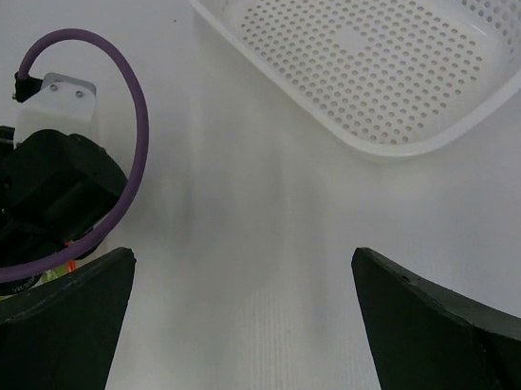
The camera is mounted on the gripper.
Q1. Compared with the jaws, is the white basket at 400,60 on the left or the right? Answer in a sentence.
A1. The white basket at 400,60 lies to the gripper's right.

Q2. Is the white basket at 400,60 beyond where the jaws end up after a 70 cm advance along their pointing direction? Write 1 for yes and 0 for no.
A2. 0

